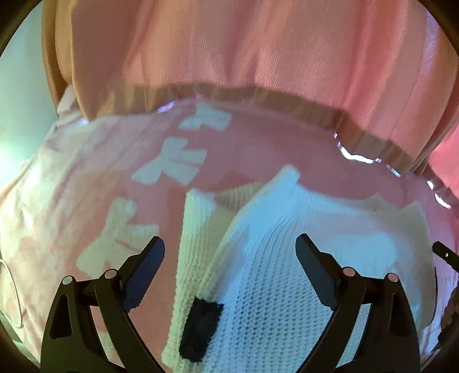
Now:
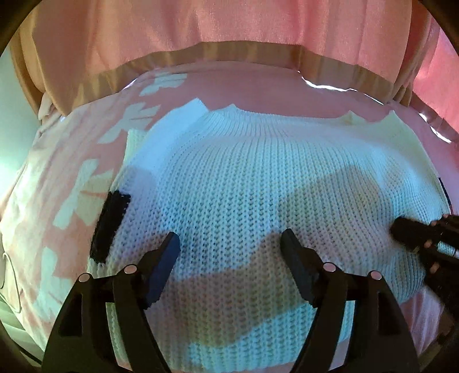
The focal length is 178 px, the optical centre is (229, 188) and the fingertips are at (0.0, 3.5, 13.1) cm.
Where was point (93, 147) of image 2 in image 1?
[127, 183]
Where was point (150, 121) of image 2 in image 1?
[197, 171]
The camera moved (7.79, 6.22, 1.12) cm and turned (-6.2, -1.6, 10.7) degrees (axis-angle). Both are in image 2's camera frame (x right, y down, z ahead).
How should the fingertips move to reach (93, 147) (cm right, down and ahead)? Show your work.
Same point in image 1: (127, 183)
Lens distortion: too large to triangulate
Depth by eye ≈ 22.4 cm
Right of the camera ≈ -22.5 cm
Down from the camera ≈ -6.7 cm
Offset = (right, down, depth) − fingertips = (-22.5, -6.7, 22.4) − (0.0, 3.5, 13.1) = (-22.5, -10.2, 9.3) cm
Between the fingers? no
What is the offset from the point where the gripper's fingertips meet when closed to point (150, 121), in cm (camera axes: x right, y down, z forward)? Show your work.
Same point in image 1: (197, 171)
Lens distortion: too large to triangulate
Depth by eye ≈ 24.7 cm
Right of the camera ≈ -12.5 cm
Down from the camera ≈ -10.6 cm
Offset = (right, down, depth) − fingertips = (-12.5, -10.6, 24.7) − (0.0, 3.5, 13.1) = (-12.5, -14.1, 11.6) cm
Between the fingers? no
